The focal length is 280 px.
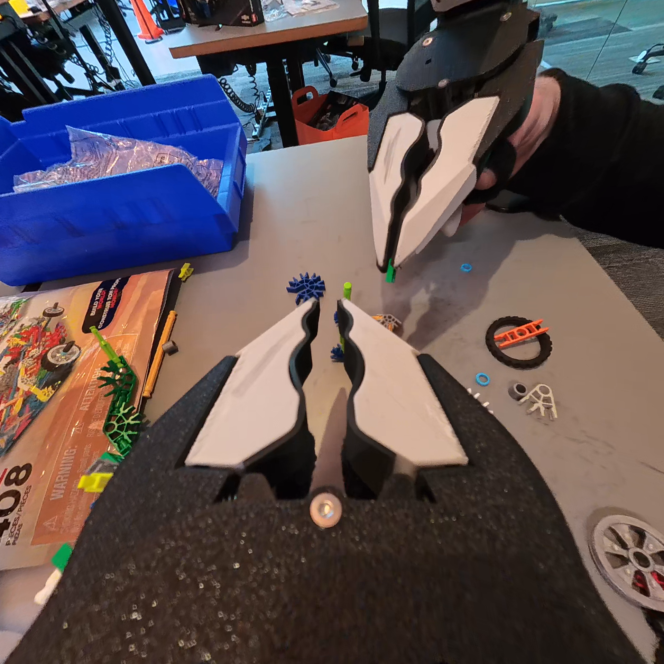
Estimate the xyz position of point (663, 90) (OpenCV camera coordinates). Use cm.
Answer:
(199.8, -145.5, 167.8)

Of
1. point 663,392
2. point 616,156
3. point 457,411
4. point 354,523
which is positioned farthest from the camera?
point 616,156

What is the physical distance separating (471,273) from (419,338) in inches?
3.53

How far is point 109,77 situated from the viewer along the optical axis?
250.0cm

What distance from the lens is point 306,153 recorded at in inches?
16.47

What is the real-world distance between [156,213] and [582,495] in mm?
391

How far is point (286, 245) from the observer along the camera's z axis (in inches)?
12.39

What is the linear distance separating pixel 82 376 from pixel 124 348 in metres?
0.037

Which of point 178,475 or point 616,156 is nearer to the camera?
point 178,475

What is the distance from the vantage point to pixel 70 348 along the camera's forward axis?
0.254m

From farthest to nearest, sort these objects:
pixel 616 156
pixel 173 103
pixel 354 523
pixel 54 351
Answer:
pixel 173 103, pixel 54 351, pixel 616 156, pixel 354 523

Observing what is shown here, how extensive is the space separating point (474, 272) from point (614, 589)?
0.225 metres

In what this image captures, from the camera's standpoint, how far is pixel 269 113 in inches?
86.91

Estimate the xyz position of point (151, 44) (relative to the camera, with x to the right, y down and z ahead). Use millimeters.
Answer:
(-2516, -4011, 3886)

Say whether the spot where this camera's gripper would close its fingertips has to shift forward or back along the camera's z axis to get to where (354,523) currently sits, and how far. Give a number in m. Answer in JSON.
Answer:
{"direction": "back", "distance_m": 0.102}

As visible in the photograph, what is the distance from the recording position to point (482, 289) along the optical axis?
0.831ft

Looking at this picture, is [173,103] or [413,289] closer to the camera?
[413,289]

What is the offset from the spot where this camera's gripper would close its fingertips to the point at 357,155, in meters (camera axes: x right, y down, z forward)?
(0.037, -0.239, 0.249)

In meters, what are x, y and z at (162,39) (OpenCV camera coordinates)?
(-2.383, -4.095, 3.906)

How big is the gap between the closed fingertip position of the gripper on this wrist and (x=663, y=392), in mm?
238

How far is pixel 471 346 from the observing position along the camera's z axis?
22.5 centimetres

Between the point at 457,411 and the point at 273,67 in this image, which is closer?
the point at 457,411

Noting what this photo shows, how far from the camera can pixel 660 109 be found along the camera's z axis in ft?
0.701

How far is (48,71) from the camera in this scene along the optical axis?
2.249 meters

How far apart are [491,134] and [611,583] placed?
0.241 metres

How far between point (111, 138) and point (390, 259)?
385 millimetres

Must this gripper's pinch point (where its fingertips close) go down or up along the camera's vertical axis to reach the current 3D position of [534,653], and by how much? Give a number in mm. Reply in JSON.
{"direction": "down", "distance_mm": 58}
